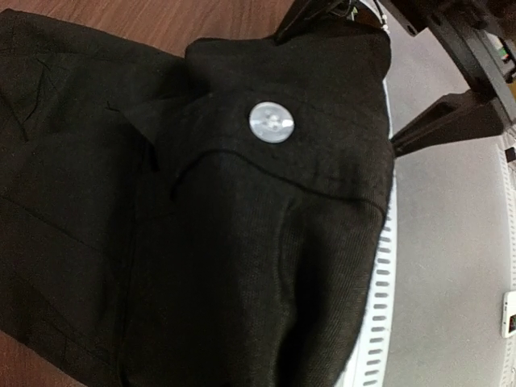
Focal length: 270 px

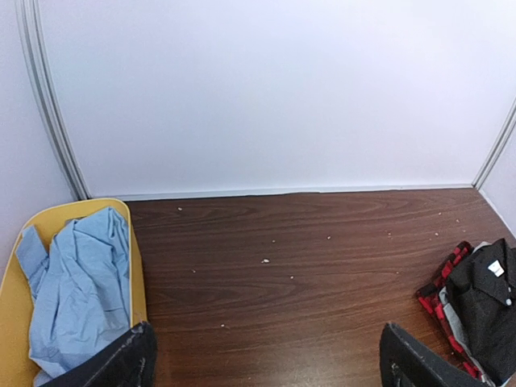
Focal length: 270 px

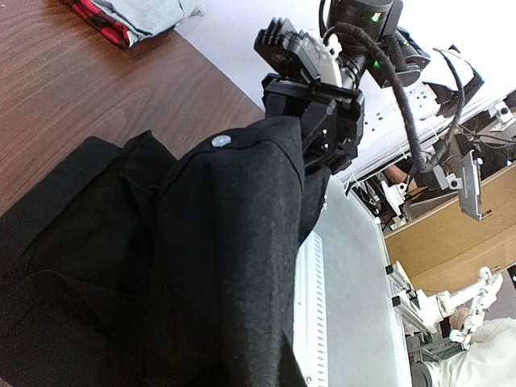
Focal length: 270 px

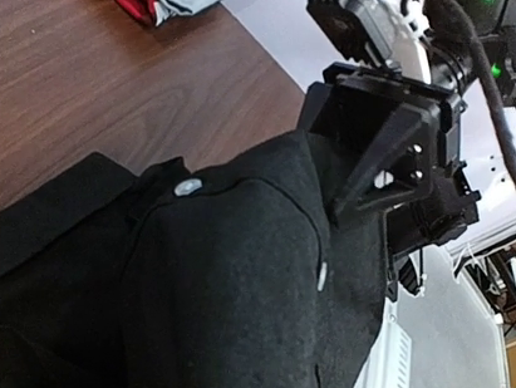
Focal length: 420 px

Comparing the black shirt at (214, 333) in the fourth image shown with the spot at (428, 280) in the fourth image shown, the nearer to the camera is the black shirt at (214, 333) in the fourth image shown.
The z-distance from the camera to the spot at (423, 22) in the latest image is 10.3 in.
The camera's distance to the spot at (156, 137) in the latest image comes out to 14.0 in.
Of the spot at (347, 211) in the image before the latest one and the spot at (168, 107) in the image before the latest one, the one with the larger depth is the spot at (347, 211) in the image before the latest one.
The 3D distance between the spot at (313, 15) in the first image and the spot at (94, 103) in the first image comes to 6.7 in.
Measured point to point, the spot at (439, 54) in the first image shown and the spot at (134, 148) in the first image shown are 21.5 in apart.
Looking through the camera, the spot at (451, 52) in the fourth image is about 10.6 in away.
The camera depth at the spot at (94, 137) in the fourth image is 12.0 in.
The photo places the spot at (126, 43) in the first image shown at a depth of 7.5 in.
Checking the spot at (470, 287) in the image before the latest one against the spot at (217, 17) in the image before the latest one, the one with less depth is the spot at (217, 17) in the image before the latest one.
